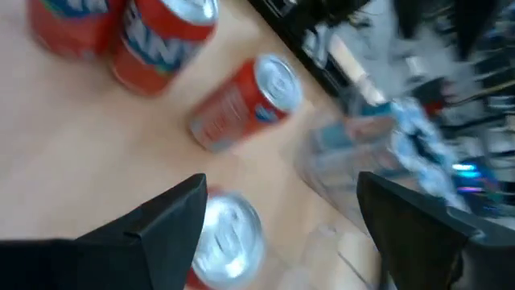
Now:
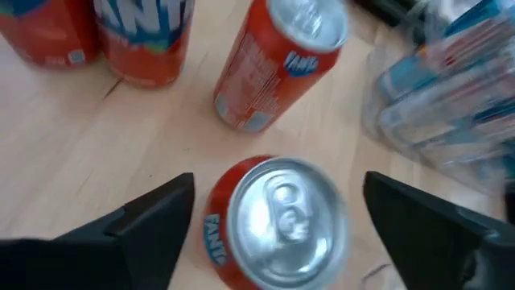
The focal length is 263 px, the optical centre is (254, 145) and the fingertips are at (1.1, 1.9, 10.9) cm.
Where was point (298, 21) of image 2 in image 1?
[269, 85]
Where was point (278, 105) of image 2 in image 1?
[240, 137]
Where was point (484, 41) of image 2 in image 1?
[382, 127]
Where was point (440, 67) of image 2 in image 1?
[354, 135]
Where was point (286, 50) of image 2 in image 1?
[257, 101]
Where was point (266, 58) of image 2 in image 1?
[242, 102]
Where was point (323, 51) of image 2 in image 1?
[280, 110]
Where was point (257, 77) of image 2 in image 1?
[232, 113]
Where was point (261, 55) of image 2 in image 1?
[239, 100]
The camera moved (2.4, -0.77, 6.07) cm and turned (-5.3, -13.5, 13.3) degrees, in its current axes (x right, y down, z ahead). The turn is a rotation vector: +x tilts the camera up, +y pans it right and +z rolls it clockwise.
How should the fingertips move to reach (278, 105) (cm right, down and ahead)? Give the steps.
Match in image 1: (240, 137)
Lens distortion: small, but the point shifts too little to triangulate reliably
Estimated depth ≈ 18.0 cm
Right of the camera = (x - centre x) * depth / focal length = (278 - 254) * 18.0 / 263 = 1.6 cm
Down from the camera = (y - centre y) * depth / focal length = (105 - 145) * 18.0 / 263 = -2.7 cm
Offset = (right, down, depth) - fingertips = (1.6, -2.7, 18.0) - (1.1, 1.9, 10.9) = (0.5, -4.6, 7.1) cm
Would the fingertips close on that exact spot? no
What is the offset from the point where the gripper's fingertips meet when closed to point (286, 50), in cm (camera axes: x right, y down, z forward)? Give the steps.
Match in image 1: (257, 101)
Lens distortion: small
Corrected for the turn = (257, 101) rotated by (5.3, 13.5, -13.3) degrees = (307, 67)
Shift in x = 307 - 286 = 21 px
Pixels from centre = 307 - 254 = 53 px
Depth = (focal length * move right - pixels from centre * move ahead) / shift = (263 * 2.4 - 53 * 6.07) / 21 = (631.2 - 321.71) / 21 = 309.49 / 21 = 14.7 cm
Right of the camera = (x - centre x) * depth / focal length = (286 - 254) * 14.7 / 263 = 1.8 cm
Down from the camera = (y - centre y) * depth / focal length = (50 - 145) * 14.7 / 263 = -5.3 cm
Offset = (right, down, depth) - fingertips = (1.8, -5.3, 14.7) - (1.1, 1.9, 10.9) = (0.7, -7.2, 3.8) cm
Would the fingertips close on that exact spot? no
